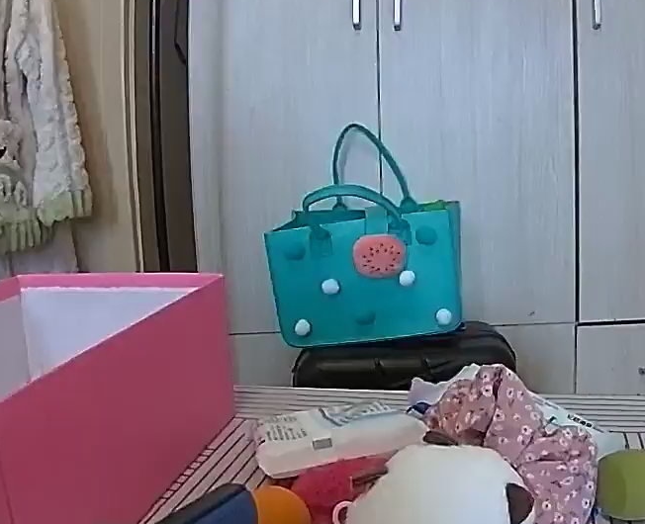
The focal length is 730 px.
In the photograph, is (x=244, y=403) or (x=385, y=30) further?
(x=385, y=30)

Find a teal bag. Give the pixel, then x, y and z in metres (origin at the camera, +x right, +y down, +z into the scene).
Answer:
(360, 272), at (0.059, 0.016, 1.154)

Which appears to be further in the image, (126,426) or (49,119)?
(49,119)

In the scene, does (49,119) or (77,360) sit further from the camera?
(49,119)

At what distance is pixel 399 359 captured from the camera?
1135 mm

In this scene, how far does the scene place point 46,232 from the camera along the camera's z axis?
4.586 ft

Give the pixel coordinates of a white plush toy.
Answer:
(439, 519)

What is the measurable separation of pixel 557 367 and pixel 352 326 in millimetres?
428

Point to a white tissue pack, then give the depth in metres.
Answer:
[330,440], 0.390 metres

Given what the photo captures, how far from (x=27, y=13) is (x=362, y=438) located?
122.3 centimetres

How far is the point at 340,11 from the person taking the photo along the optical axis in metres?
1.28

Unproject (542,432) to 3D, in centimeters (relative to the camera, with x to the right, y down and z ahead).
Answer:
(11.5, 9.1, 37.2)

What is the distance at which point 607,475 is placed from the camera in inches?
14.21

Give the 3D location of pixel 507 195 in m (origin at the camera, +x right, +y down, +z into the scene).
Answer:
(0.327, -0.121, 1.286)

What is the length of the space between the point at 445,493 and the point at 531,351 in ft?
3.58

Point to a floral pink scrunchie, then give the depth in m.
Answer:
(533, 440), 0.365 m

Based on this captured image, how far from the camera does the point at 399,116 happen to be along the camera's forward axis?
1290 mm

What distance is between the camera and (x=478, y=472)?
0.30m

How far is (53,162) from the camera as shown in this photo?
1.34 meters

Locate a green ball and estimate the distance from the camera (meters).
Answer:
(637, 484), 0.348 meters

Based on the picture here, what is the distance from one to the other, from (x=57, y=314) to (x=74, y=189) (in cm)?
82.9

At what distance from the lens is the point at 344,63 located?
1.29 metres
